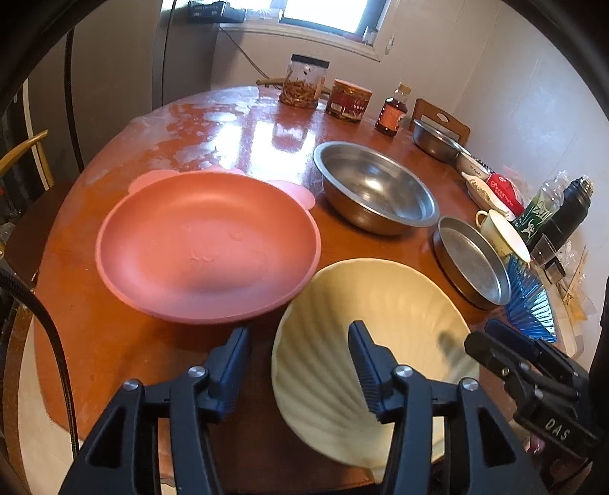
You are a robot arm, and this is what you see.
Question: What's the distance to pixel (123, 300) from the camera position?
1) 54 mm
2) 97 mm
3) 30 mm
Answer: 2)

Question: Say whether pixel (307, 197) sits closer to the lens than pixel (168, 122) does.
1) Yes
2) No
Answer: 1)

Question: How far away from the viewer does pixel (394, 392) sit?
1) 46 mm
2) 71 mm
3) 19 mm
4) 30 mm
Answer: 2)

